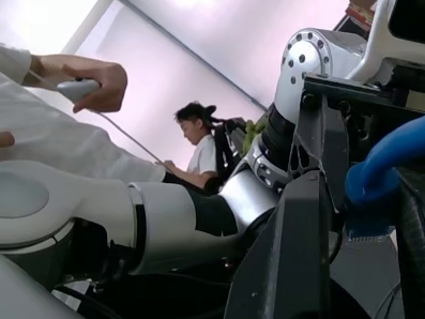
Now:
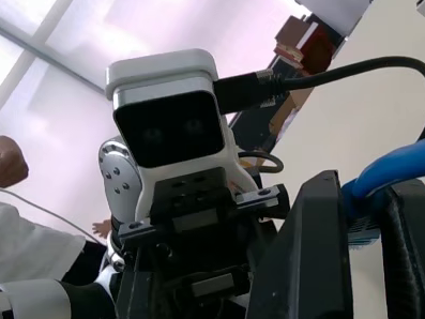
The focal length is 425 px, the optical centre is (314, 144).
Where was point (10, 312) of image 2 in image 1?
[142, 206]
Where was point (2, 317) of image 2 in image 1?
[135, 210]
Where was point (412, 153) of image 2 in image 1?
on the gripper
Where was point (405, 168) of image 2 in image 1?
on the gripper
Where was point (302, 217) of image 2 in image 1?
on the gripper
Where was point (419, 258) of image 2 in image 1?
on the gripper
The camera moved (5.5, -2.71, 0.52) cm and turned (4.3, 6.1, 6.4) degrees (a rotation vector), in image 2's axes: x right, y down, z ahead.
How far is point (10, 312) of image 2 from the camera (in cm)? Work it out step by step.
In image 1: (142, 206)
Lens distortion: too large to triangulate
Depth ~ 27.3 cm
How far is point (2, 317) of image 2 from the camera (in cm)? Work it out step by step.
In image 1: (135, 210)
Lens distortion: too large to triangulate
Depth ~ 27.0 cm
